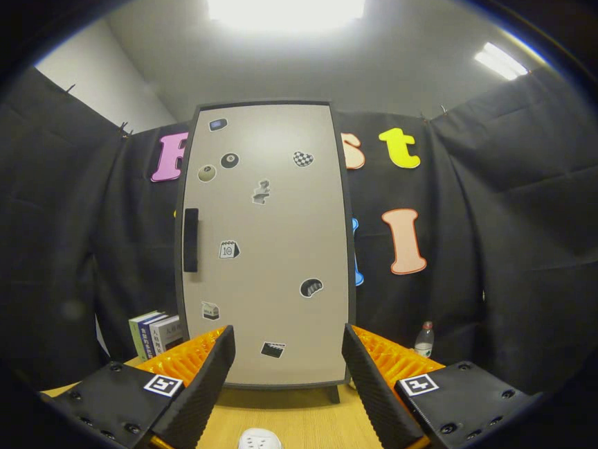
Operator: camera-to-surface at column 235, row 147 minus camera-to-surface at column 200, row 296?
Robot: Looks like 7.1 cm.
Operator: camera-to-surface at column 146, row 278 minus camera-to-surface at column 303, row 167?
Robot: Looks like 36.6 cm.
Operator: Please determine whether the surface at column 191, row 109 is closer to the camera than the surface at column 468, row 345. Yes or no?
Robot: No
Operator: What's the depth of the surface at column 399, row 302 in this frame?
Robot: 82.4 cm from the camera.
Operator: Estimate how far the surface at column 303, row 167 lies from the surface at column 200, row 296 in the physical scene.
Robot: Just about 37.9 cm.
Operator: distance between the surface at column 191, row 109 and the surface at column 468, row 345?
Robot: The distance is about 259.8 cm.
